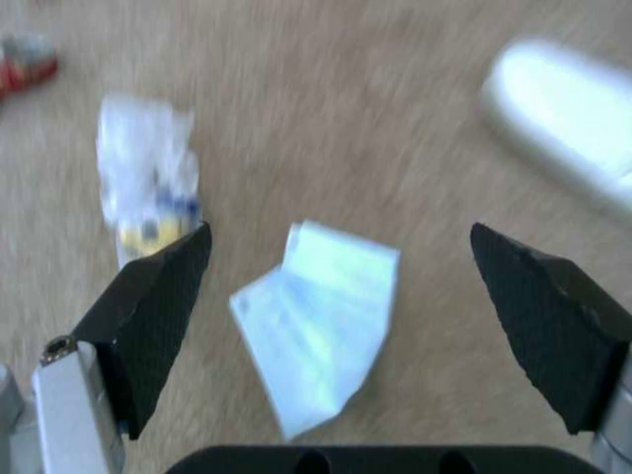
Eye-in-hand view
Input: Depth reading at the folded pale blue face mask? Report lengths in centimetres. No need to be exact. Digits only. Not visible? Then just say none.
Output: 22
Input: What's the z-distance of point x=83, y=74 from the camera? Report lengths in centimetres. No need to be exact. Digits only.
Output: 41
